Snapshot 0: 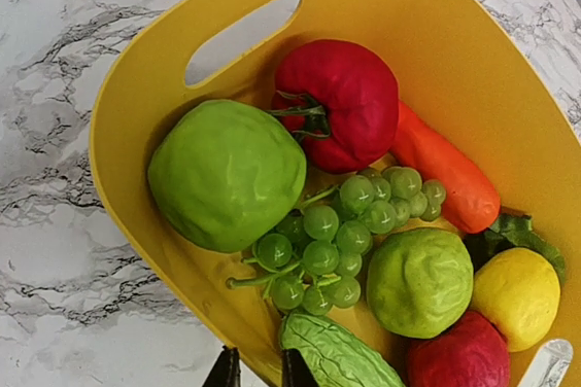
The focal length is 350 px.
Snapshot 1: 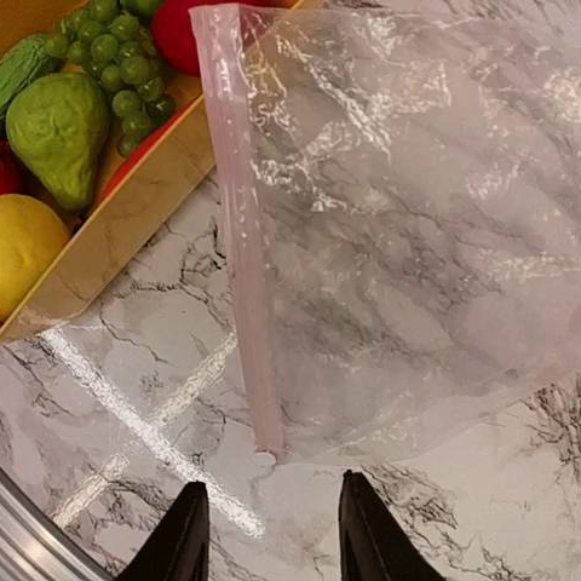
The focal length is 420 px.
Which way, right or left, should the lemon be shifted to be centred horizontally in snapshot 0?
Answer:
Left.
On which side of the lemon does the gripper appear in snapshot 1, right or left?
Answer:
Right.
